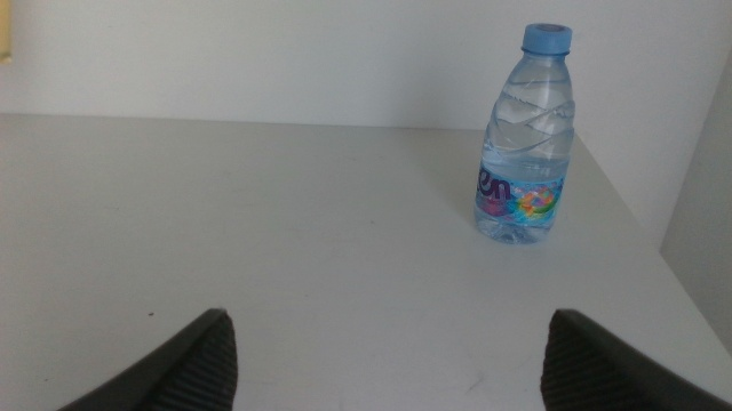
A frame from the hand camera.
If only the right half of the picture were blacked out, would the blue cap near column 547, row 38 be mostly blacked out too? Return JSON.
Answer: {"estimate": "yes"}
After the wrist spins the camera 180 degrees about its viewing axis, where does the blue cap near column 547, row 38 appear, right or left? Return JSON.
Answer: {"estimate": "left"}
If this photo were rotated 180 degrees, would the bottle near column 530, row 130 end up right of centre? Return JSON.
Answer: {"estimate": "no"}
